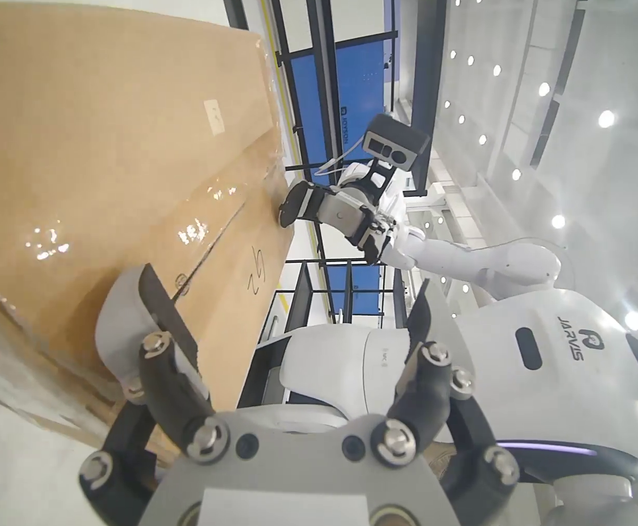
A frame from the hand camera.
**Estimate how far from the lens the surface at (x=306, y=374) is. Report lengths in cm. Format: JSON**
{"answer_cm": 52.7}

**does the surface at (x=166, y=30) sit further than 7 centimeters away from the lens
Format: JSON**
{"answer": true}

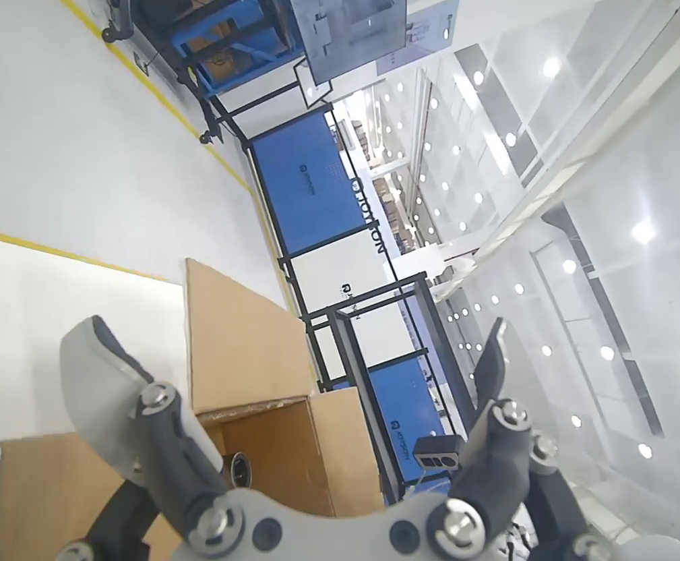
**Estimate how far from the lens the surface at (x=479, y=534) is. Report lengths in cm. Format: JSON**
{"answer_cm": 5.2}

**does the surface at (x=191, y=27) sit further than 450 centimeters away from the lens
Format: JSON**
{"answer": false}

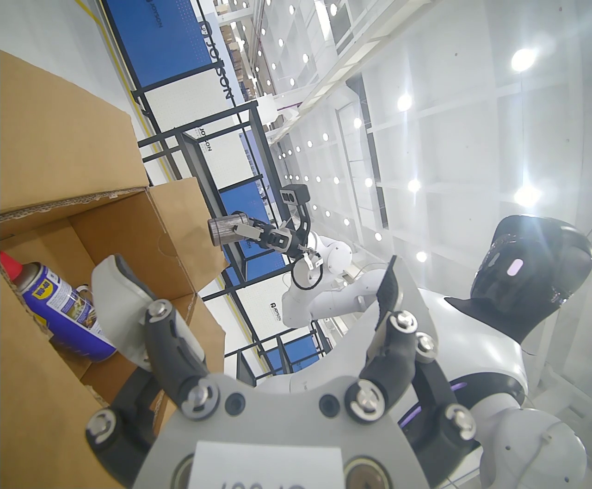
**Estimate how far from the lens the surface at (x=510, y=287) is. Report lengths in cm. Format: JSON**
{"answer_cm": 42.1}

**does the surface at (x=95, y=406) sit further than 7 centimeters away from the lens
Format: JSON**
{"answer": true}

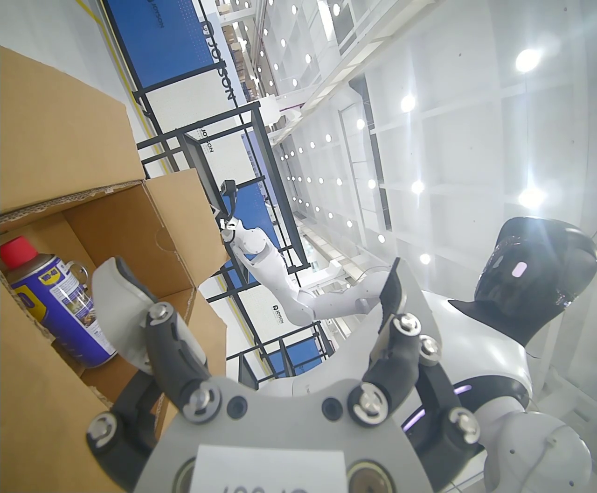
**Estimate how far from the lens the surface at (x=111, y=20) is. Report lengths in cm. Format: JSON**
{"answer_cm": 211.9}

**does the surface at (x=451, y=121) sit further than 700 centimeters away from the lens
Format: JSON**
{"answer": false}

